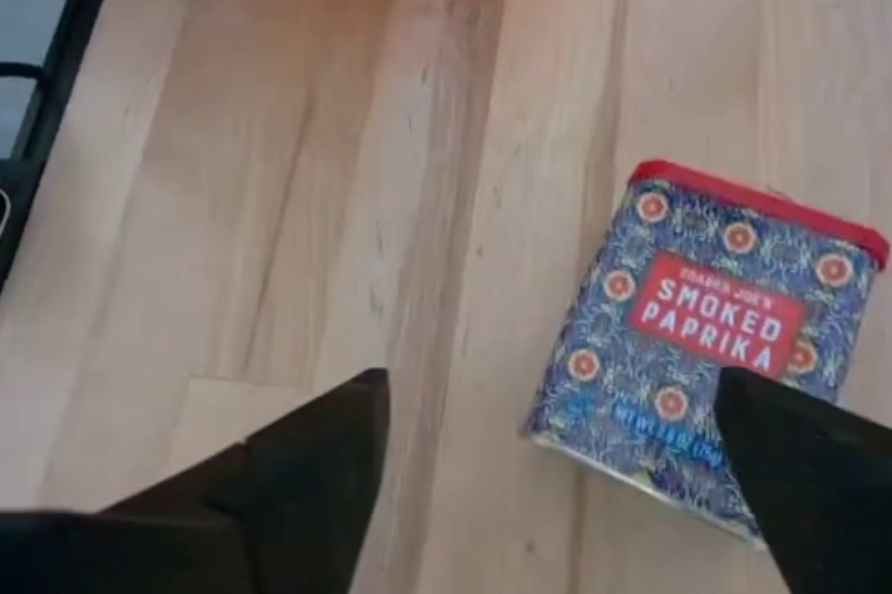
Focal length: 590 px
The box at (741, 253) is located 0.067 m from the end effector's fingertips.
